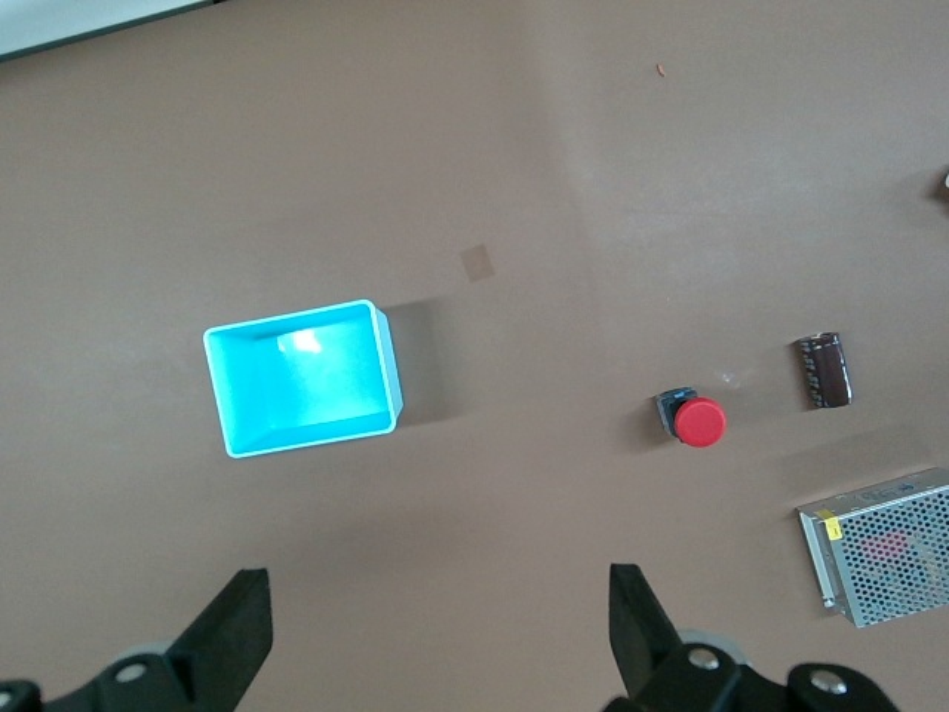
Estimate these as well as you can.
Q1. If you want to line up with the cyan bin at (x=304, y=378), is it a left or a right move? Reply in plain English.
A1. The cyan bin at (x=304, y=378) is positioned to the gripper's left.

Q2. How much does the wrist need to advance for the fingertips to be even with the cyan bin at (x=304, y=378)? Reply in plain English.
A2. Counting only the direction the gripper points, the cyan bin at (x=304, y=378) is ahead of the jaw tips by 368 millimetres.

Q3. On the wrist camera, does the arm need to shift up or down to be pointed dead at the cyan bin at (x=304, y=378)? Reply in plain English.
A3. Per the wrist feed, pointing the jaws at the cyan bin at (x=304, y=378) needs a move up.

